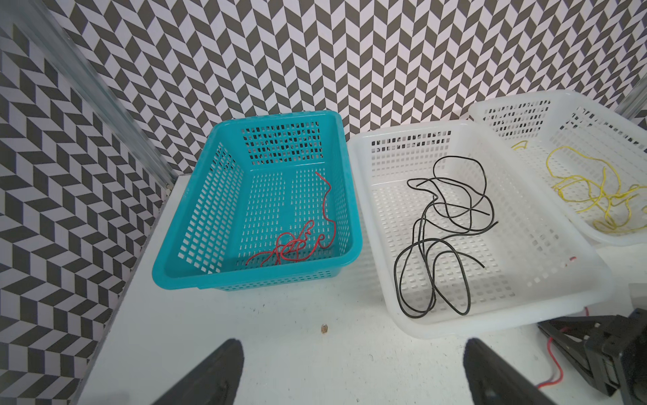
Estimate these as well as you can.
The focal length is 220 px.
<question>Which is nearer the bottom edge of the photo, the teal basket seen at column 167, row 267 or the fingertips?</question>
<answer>the fingertips</answer>
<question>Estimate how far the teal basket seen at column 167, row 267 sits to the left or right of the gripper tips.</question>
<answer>225 mm to the left</answer>
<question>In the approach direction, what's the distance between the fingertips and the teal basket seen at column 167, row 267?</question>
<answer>173 mm</answer>
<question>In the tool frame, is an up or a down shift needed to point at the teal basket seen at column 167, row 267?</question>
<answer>down</answer>
